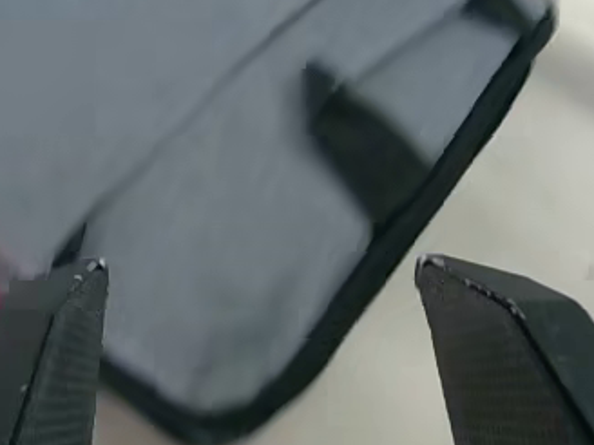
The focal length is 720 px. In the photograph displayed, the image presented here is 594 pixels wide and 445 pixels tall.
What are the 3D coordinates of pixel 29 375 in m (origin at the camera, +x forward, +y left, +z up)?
(0.063, 0.024, -0.014)

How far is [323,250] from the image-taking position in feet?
0.90

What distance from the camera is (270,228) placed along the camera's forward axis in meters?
0.27

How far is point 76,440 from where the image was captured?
0.246 feet

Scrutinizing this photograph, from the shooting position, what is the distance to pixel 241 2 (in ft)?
1.08

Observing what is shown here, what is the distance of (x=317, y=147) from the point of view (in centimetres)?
29.7

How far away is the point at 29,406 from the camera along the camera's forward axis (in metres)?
0.06

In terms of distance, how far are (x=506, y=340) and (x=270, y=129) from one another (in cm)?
22.5

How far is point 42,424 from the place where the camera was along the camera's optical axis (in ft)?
0.21

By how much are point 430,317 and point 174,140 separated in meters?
0.19

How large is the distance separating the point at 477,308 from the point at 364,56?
265 millimetres

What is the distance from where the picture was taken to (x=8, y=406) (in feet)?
0.20

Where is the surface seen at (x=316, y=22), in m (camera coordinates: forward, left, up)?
(0.337, -0.008, 0.094)
